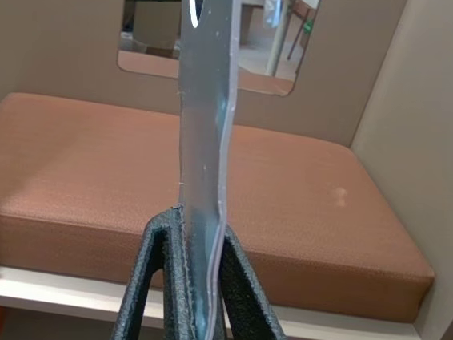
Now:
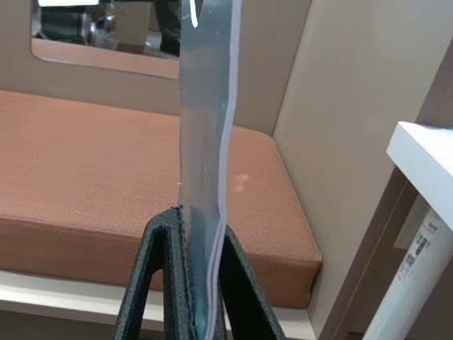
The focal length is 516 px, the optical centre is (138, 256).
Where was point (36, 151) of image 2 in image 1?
[139, 164]
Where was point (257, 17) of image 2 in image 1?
[344, 32]
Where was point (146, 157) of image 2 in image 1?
[242, 171]
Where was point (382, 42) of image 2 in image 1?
out of view
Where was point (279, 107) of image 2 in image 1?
[358, 120]
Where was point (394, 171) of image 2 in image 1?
out of view
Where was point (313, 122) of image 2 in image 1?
[410, 138]
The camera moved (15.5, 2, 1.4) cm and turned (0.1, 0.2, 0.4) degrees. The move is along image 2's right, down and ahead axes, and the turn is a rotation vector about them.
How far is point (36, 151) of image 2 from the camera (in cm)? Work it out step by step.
Match in image 1: (139, 164)
Lens distortion: small
With the camera's turn undone = (139, 164) rotated by (-0.1, -0.2, -0.4) degrees = (137, 165)
Shift in x = 137 − 36 = 101 px
Pixels from centre = 137 − 138 = -1 px
Depth = (focal length × move right − pixels from centre × move ahead) ÷ shift = (516 × 15.5 − (-1) × 1.4) ÷ 101 = (7998 − (-1.4)) ÷ 101 = 7999.4 ÷ 101 = 79.2 cm
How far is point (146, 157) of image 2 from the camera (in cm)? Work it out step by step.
Match in image 1: (242, 171)
Lens distortion: small
With the camera's turn undone = (242, 171) rotated by (-0.1, -0.2, -0.4) degrees = (240, 171)
Shift in x = 240 − 146 = 94 px
Pixels from centre = 240 − 138 = 102 px
Depth = (focal length × move right − pixels from centre × move ahead) ÷ shift = (516 × 15.5 − 102 × 1.4) ÷ 94 = (7998 − 142.8) ÷ 94 = 7855.2 ÷ 94 = 83.6 cm
